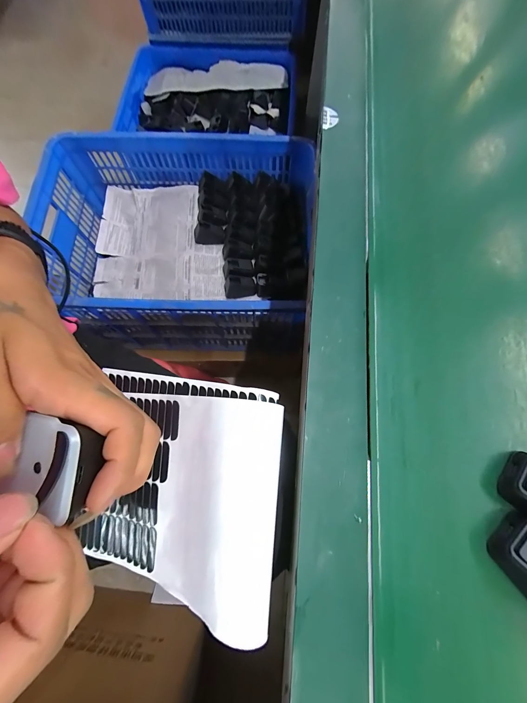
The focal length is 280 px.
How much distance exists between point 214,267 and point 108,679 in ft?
2.733

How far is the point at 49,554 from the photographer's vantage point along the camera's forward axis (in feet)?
0.348

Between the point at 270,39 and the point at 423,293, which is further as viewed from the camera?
the point at 423,293

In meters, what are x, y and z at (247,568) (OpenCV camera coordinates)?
(-0.012, 0.161, 0.205)

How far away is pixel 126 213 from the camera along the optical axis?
0.685 metres

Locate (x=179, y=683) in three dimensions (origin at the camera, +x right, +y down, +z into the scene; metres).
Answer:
(-0.160, 0.631, 0.524)

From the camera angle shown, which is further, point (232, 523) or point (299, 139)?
point (299, 139)

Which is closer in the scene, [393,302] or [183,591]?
[183,591]

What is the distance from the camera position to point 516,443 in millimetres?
232

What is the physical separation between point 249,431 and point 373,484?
0.109m

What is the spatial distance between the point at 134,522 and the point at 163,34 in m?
1.617

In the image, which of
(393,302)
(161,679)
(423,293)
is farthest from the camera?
(393,302)

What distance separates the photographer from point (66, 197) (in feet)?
2.141

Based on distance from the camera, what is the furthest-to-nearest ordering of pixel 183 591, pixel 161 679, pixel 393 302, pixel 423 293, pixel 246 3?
1. pixel 393 302
2. pixel 423 293
3. pixel 246 3
4. pixel 161 679
5. pixel 183 591

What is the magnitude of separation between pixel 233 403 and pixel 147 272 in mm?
525

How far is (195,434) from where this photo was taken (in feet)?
0.807

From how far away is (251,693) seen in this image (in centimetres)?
67.1

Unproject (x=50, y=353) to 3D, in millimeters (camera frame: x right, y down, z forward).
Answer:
(-107, 1, 138)

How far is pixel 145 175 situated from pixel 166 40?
2.828 feet

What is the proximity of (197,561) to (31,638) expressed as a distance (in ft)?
0.485

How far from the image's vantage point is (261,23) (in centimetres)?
102.2

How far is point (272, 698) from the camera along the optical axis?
0.667 m

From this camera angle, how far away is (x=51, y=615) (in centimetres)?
9.9
